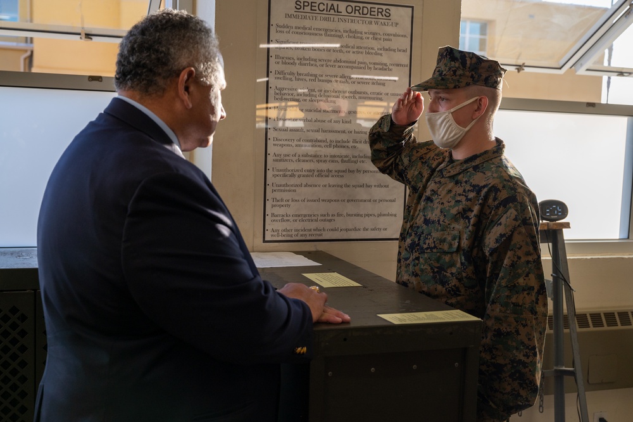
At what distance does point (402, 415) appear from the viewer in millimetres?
1360

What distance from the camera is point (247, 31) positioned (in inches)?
90.4

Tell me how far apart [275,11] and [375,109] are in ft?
1.96

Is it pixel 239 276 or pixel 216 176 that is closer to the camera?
pixel 239 276

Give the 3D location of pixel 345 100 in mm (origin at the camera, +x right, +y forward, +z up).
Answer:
(126, 2461, 482)

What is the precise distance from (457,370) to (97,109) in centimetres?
202

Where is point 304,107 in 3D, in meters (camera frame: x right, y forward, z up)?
(-0.05, 2.40, 0.44)

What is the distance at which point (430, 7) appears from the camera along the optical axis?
255 centimetres

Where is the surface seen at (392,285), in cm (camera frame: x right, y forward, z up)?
(24, 178, -23)

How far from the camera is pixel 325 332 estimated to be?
1.26 meters

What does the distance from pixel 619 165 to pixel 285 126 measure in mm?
2247

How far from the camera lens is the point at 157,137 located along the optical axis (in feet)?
3.91

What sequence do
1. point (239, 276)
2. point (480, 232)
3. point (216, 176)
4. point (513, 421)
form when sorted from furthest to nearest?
point (513, 421) → point (216, 176) → point (480, 232) → point (239, 276)

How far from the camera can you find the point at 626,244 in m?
3.37

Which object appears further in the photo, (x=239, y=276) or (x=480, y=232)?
(x=480, y=232)

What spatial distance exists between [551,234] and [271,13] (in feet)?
5.41

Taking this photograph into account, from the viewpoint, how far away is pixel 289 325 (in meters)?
1.18

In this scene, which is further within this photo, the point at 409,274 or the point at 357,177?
the point at 357,177

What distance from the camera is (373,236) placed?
2545 millimetres

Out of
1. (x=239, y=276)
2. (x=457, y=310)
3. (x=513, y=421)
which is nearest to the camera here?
(x=239, y=276)

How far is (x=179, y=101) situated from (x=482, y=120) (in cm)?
116

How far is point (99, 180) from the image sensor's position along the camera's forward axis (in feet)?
3.59

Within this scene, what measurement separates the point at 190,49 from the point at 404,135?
124 cm
